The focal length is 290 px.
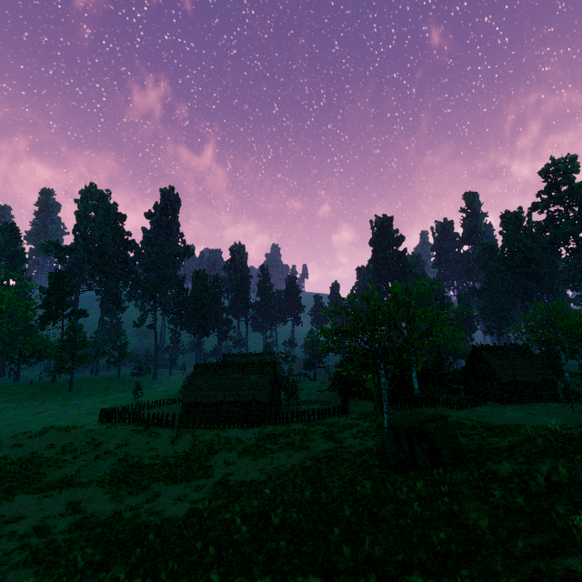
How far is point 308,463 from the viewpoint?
61.9 feet

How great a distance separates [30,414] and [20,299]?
78.6 ft

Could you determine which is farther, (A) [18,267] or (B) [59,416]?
(A) [18,267]

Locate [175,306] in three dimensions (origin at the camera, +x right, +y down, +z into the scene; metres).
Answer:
(-31.35, 4.30, 78.69)

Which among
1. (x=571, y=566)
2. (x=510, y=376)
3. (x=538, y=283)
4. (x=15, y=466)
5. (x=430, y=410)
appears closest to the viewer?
(x=571, y=566)

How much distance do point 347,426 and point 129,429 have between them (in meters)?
20.2

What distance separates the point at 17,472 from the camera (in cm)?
2012

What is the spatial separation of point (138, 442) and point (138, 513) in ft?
38.4

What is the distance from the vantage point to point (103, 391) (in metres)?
60.7

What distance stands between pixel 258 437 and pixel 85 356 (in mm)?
51926

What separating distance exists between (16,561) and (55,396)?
58738 mm

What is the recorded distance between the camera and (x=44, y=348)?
64.1m

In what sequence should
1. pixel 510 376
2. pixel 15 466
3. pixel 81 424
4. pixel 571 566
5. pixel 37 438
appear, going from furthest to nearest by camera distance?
pixel 510 376, pixel 81 424, pixel 37 438, pixel 15 466, pixel 571 566

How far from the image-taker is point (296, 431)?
26.7 meters

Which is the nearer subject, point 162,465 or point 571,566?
point 571,566

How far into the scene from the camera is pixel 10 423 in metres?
38.6

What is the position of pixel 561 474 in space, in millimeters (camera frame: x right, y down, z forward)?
(8440, 5716, 9078)

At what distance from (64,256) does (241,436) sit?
7948 cm

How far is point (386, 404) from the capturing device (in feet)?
60.6

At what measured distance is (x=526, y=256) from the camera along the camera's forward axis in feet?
257

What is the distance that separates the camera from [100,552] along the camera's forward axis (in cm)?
960

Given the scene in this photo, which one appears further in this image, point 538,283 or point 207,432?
point 538,283

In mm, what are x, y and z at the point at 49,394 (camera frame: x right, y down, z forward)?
(-46800, 20007, 56406)
